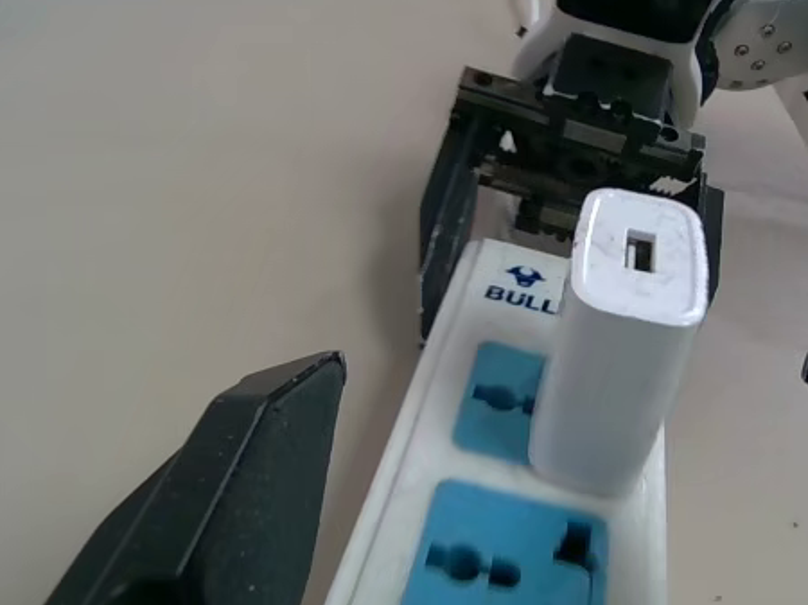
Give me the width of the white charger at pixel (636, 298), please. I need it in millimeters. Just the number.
22
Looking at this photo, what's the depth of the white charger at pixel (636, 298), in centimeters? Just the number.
11.7
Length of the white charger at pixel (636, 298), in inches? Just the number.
2.3
